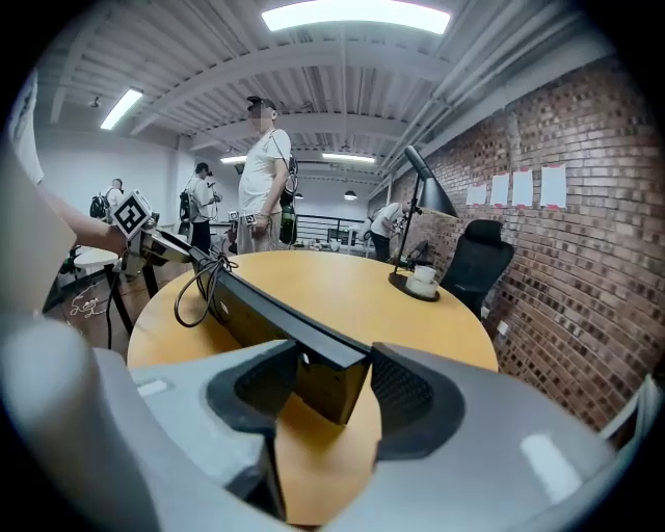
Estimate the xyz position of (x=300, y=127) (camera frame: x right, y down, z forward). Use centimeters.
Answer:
(-63.7, -269.5, 243.8)

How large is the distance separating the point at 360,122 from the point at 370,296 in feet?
11.191

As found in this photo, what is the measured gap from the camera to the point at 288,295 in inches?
16.19

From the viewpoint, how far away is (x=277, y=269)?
0.594 meters

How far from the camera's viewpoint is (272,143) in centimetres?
93.4

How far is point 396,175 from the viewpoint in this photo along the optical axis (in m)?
4.257

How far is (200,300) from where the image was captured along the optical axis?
315 millimetres

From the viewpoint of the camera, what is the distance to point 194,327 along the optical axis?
0.231 metres

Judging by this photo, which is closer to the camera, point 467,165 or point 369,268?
point 369,268

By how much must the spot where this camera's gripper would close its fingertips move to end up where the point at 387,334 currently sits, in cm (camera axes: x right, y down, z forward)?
(11.9, 9.1, 19.6)

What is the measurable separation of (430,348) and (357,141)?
4568 millimetres

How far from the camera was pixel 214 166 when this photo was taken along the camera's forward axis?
3.690 metres

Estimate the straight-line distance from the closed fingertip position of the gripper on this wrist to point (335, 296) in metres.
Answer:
0.335

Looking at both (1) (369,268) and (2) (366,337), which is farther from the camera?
(1) (369,268)

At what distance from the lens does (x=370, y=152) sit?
3.917 m

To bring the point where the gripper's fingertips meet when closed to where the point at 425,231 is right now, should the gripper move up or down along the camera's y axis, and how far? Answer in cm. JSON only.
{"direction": "up", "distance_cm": 65.6}

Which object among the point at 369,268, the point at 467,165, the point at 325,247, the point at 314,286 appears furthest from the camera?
the point at 325,247

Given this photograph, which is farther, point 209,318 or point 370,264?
point 370,264

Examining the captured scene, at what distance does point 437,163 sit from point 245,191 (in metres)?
2.856

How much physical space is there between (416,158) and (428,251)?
227.9cm

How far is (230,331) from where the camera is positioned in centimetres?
23.5

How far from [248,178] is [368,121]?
279.0cm

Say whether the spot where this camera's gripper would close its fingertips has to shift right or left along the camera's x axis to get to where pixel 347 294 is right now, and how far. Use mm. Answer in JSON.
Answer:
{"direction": "right", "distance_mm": 49}

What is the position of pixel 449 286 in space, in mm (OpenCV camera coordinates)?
(974, 177, 1135)

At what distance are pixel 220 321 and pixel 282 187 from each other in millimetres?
1002

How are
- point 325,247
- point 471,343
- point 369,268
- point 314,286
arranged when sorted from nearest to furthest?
point 471,343, point 314,286, point 369,268, point 325,247

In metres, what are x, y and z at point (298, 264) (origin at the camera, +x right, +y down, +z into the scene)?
(-0.154, -0.004, 0.685)
